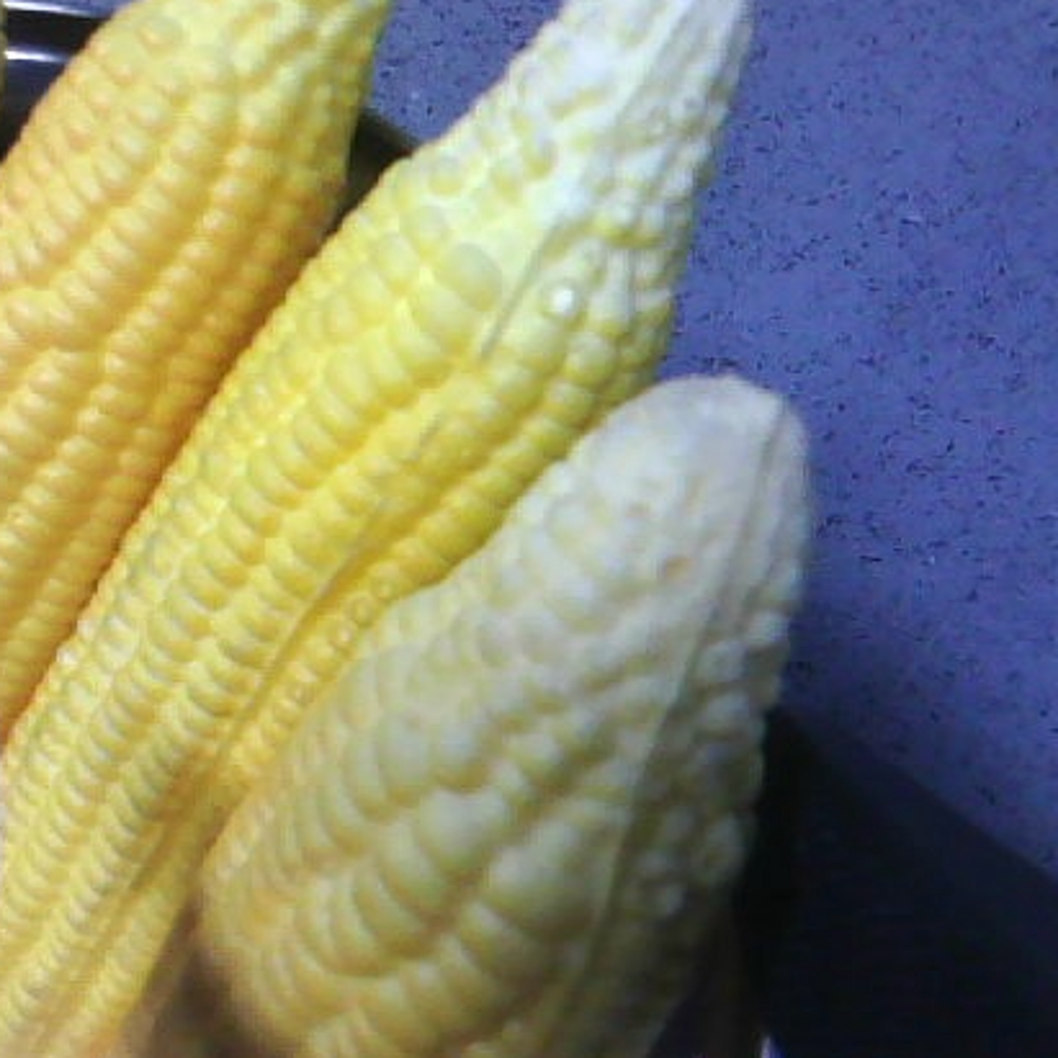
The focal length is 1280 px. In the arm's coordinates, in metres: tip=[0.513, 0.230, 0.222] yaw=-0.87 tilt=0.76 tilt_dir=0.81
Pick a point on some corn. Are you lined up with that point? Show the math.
Corn: at (485, 310)
Spot straight below the gripper: (379, 800)
Gap right in the picture ≈ 0.011 m
Gap up in the picture ≈ 0.047 m
Picture right, in the arm's axes = (cos(yaw), sin(yaw)) = (cos(-0.87), sin(-0.87)) = (0.645, -0.764)
Picture up, in the arm's axes = (-sin(yaw), cos(yaw)) = (0.764, 0.645)
Move = gap right × picture right + gap up × picture up = 0.011 × (0.645, -0.764) + 0.047 × (0.764, 0.645) = (0.043, 0.022) m
Target = tip + move = (0.513, 0.230) + (0.043, 0.022) = (0.556, 0.252) m
Length of the move = √(0.043² + 0.022²) = 0.048 m
Lined up (within 0.02 m)? 0.048 ≥ 0.02, so no
